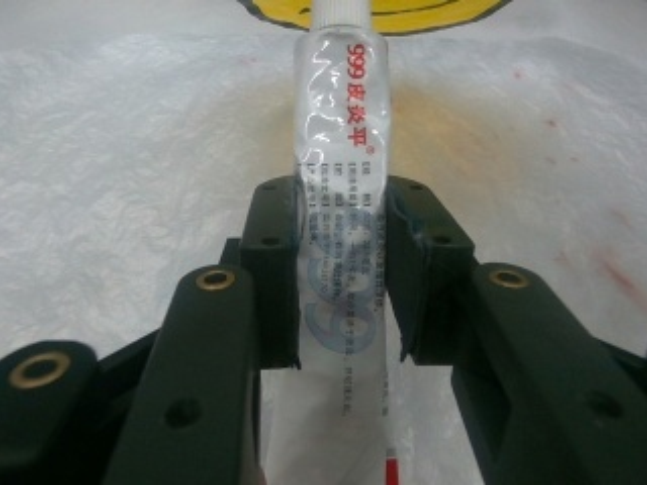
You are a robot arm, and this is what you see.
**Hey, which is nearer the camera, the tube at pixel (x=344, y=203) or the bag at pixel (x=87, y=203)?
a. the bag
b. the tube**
b

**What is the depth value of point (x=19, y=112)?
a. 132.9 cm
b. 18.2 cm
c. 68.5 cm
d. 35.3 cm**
b

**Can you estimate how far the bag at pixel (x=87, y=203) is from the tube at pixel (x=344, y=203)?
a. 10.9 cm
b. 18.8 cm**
a

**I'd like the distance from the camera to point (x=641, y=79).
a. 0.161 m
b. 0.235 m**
b

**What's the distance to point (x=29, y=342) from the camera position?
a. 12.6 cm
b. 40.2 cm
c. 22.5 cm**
a

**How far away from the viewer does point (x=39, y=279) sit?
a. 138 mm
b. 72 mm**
a

